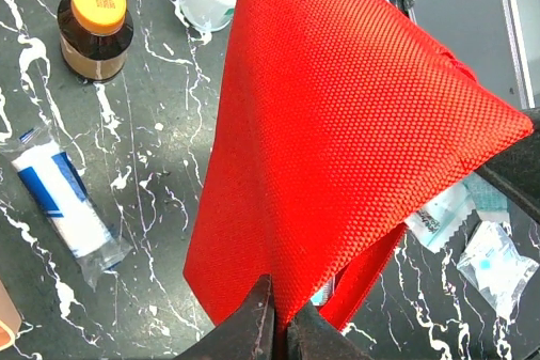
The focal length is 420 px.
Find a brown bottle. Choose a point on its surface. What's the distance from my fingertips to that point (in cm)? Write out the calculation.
Where the fingertips would meet: pixel (280, 283), depth: about 14.9 cm
Brown bottle: pixel (95, 19), depth: about 23.3 cm
Ahead = object depth - fingertip depth = 23.3 - 14.9 = 8.4 cm
Right of the fingertips: about -10.5 cm
Down from the fingertips: about -13.7 cm
Straight-line distance = sqrt(ahead^2 + right^2 + down^2) = sqrt(8.4^2 + (-10.5)^2 + (-13.7)^2) = 19.2 cm
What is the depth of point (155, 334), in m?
0.357
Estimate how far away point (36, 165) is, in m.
0.284
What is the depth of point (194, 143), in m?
0.360
